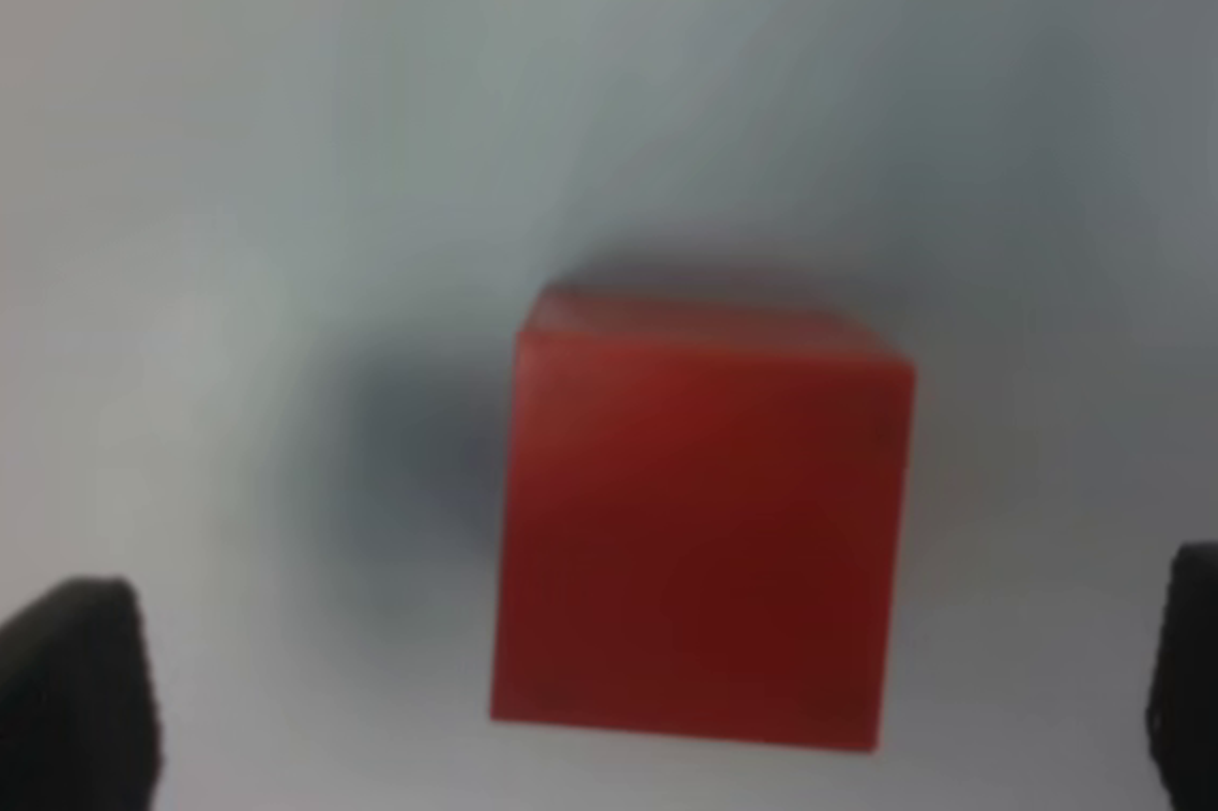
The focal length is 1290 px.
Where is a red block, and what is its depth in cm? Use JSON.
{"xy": [701, 514], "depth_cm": 13.2}
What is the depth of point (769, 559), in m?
0.13
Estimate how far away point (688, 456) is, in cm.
13.2
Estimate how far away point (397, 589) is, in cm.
17.4
